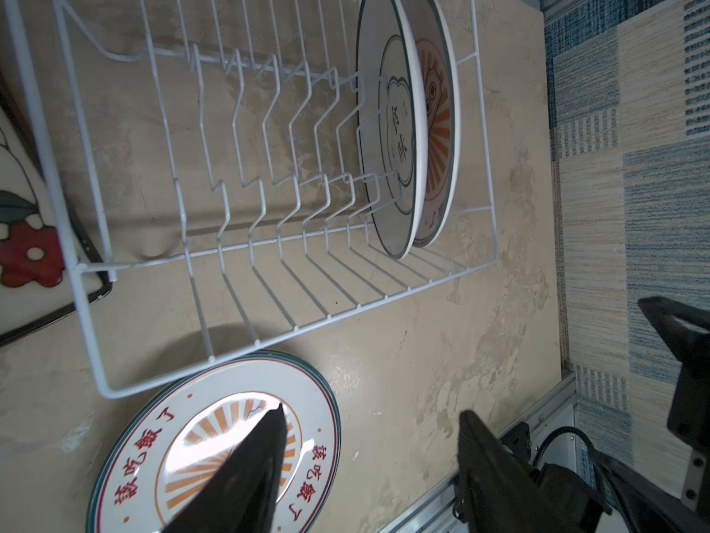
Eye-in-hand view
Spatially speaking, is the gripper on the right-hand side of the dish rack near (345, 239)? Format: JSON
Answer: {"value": true}
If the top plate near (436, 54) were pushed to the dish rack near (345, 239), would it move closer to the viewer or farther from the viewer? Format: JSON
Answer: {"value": "farther"}
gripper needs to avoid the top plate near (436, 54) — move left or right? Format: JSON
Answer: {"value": "left"}
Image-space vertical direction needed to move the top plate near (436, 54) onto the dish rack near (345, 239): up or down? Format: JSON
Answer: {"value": "down"}
